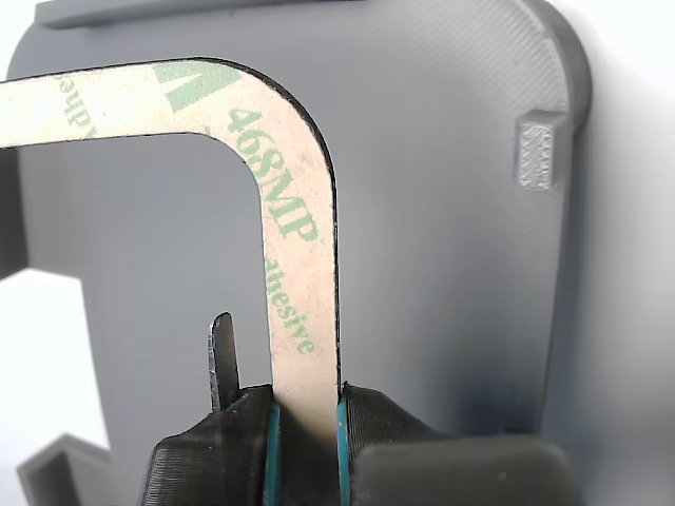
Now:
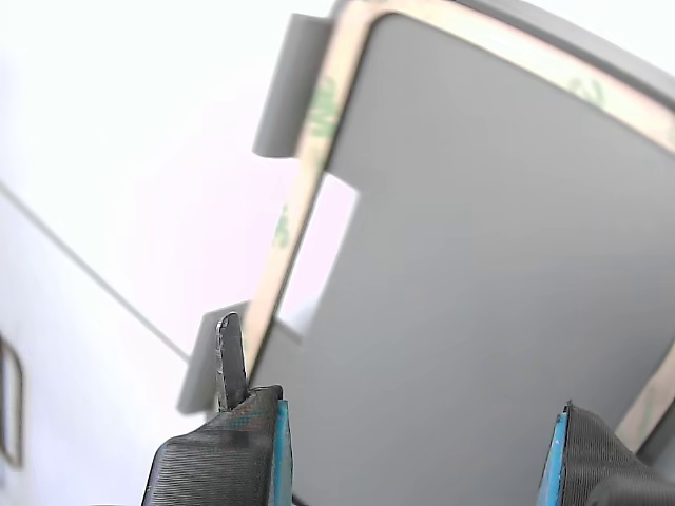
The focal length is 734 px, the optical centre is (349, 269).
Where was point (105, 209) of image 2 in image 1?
out of view
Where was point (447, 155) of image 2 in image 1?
[124, 197]
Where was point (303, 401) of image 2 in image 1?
out of view
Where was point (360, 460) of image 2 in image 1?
out of view
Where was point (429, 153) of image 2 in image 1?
[109, 204]
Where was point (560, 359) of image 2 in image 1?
[349, 373]
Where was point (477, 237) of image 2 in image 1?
[193, 273]
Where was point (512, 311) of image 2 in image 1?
[268, 340]
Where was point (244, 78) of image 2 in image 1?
out of view
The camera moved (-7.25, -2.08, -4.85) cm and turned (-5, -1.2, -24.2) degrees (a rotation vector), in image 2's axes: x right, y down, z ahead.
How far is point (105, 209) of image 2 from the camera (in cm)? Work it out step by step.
Match in image 1: out of view, so can't triangulate
Depth ≈ 40.6 cm
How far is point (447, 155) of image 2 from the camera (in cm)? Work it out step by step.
Match in image 1: (124, 197)
Lens distortion: too large to triangulate
Depth ≈ 23.5 cm
